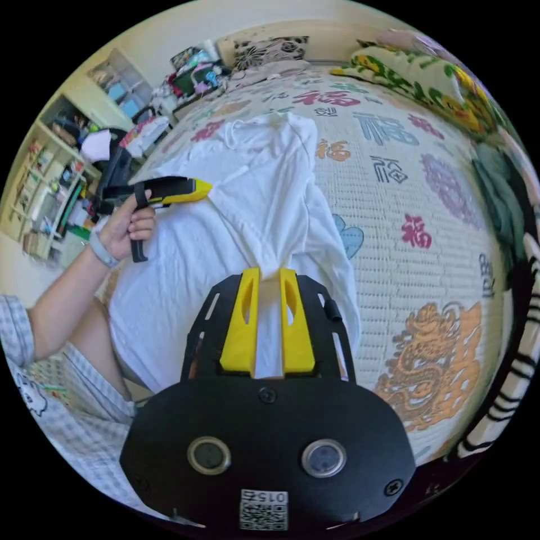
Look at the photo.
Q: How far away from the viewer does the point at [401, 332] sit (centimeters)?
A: 12.5
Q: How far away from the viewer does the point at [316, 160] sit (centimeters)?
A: 20.9
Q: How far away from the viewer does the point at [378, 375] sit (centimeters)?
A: 12.1
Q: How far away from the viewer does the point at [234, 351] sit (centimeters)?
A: 6.4
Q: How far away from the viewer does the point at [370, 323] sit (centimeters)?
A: 13.9
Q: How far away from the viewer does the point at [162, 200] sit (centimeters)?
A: 20.2
